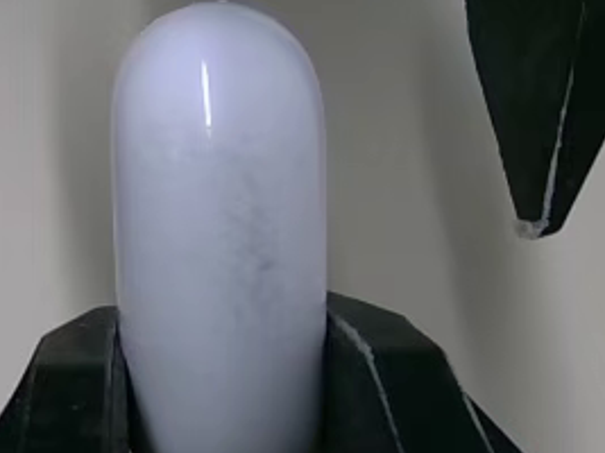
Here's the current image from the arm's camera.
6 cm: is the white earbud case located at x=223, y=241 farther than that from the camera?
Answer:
Yes
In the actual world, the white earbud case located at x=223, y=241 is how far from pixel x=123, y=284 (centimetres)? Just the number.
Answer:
1.2
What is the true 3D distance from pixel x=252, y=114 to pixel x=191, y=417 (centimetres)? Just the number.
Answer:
2.8
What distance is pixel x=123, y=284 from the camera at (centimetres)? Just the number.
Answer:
8.4
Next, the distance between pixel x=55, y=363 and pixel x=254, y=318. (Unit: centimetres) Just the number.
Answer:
1.8
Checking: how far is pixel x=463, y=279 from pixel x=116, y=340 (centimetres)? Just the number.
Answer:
13.9
